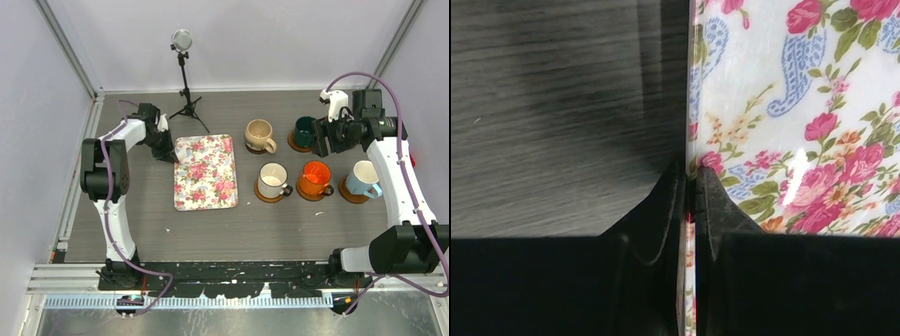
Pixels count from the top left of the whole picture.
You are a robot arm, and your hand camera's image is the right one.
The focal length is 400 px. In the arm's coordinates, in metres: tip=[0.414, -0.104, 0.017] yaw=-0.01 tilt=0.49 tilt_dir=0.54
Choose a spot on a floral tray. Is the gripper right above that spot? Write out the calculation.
Floral tray: pixel (856, 38)
Spot straight below the gripper: (686, 169)
Error right in the image ≈ 0.065 m
Error up in the image ≈ 0.043 m
Image right, in the arm's axes = (cos(yaw), sin(yaw)) = (cos(-0.01), sin(-0.01)) = (1.000, -0.010)
Image up, in the arm's axes = (-sin(yaw), cos(yaw)) = (0.010, 1.000)
Move = error right * image right + error up * image up = 0.065 * (1.000, -0.010) + 0.043 * (0.010, 1.000) = (0.065, 0.042) m
Target = tip + move = (0.414, -0.104) + (0.065, 0.042) = (0.479, -0.062) m
Length of the move = sqrt(0.065^2 + 0.042^2) = 0.077 m
Lined up (within 0.02 m)? 0.077 >= 0.02, so no
